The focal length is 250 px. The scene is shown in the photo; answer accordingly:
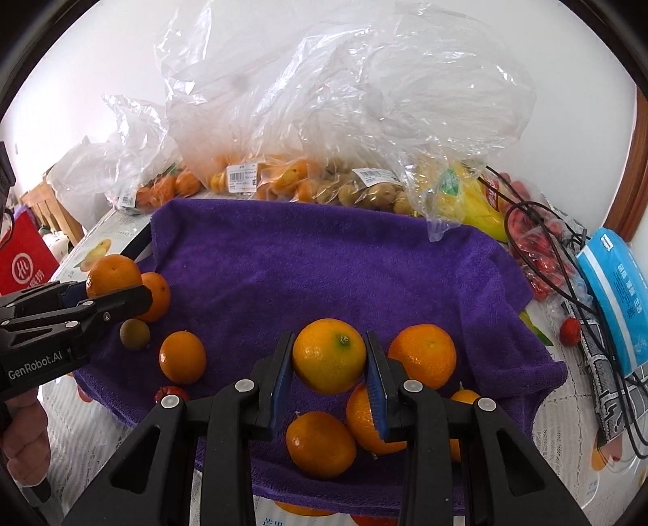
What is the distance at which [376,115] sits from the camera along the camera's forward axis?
0.174 meters

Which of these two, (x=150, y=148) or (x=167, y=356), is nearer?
(x=167, y=356)

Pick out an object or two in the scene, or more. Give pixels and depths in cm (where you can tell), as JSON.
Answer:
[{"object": "brownish longan", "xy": [134, 333], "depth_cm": 13.9}, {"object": "small red fruit", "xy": [166, 390]}]

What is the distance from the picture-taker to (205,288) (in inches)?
7.52

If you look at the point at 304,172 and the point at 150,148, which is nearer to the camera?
the point at 150,148

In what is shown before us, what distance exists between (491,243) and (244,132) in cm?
26.1

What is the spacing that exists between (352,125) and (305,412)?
22.6 cm

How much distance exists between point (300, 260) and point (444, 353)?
13.7 cm

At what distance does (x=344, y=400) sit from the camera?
0.436 feet

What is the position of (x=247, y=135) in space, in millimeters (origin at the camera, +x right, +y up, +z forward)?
(-87, 150, 228)

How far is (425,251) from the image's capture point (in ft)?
0.677

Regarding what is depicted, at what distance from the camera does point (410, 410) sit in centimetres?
7.0

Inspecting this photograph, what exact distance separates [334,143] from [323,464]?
0.267 m

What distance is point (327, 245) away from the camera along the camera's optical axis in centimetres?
22.5

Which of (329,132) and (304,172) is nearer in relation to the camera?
(329,132)

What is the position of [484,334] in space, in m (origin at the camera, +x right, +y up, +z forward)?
(0.101, -0.038, 0.136)

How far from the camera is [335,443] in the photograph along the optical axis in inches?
3.71

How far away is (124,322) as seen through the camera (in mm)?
140
